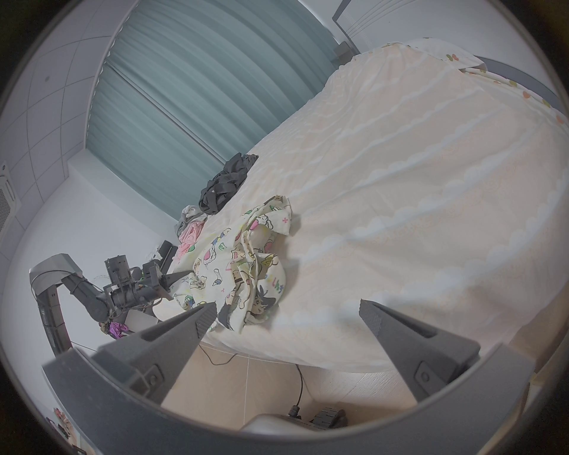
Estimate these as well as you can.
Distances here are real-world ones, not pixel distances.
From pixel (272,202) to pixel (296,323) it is 7.1 in.
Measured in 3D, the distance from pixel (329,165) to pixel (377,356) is 11.5 in.
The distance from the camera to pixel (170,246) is 89.1 in.
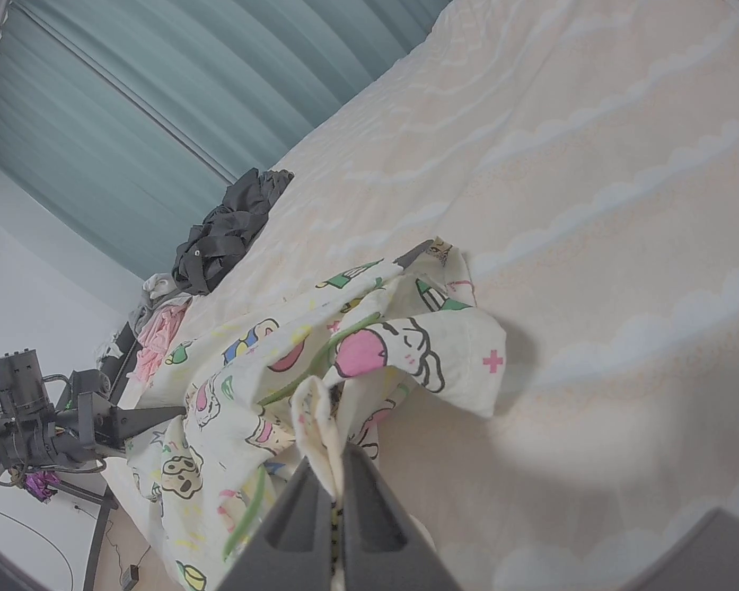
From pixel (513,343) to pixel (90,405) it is 12.6 in.
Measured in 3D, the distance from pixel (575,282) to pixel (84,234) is 125.0 in.
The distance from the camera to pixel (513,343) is 4.8 in.
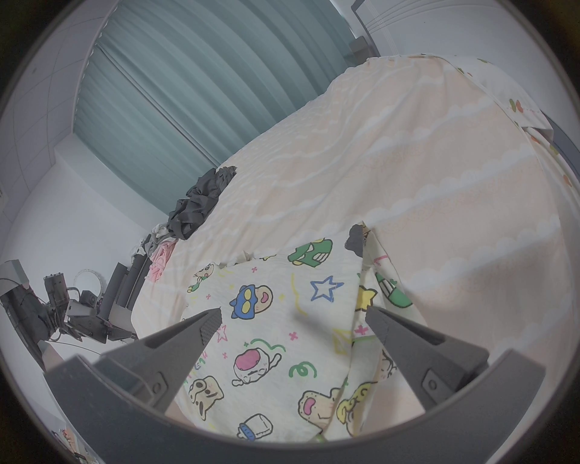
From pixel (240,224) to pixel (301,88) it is 51.3 in.
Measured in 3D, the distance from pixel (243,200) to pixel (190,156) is 63.6 in.
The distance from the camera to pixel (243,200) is 17.1 in.
